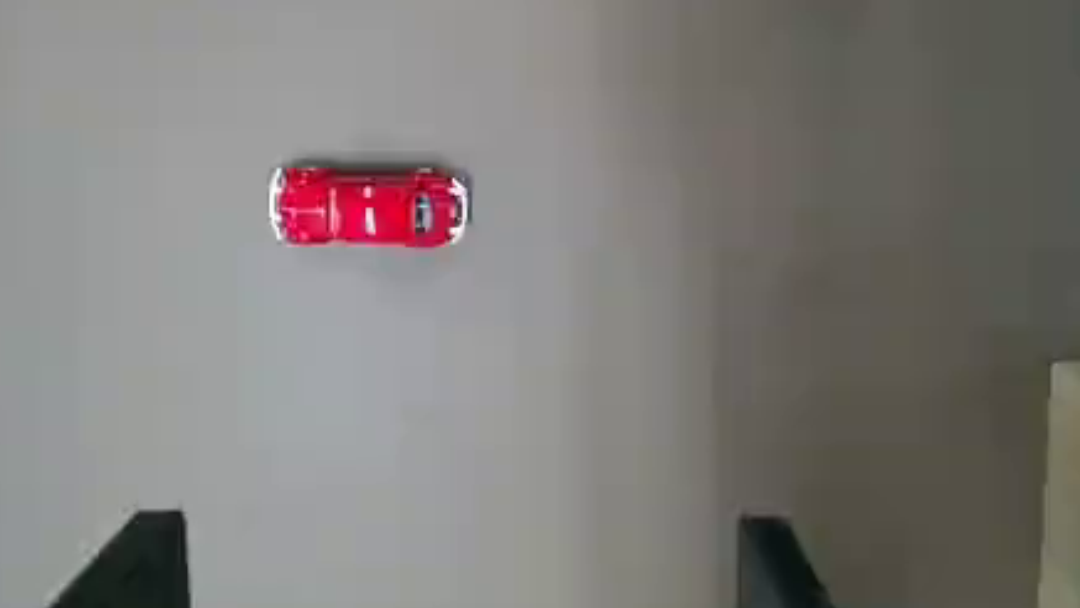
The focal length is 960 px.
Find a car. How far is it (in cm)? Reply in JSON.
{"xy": [369, 208], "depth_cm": 55.9}
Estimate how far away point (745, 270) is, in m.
0.591
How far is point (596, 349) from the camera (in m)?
0.601
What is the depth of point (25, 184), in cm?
58.4
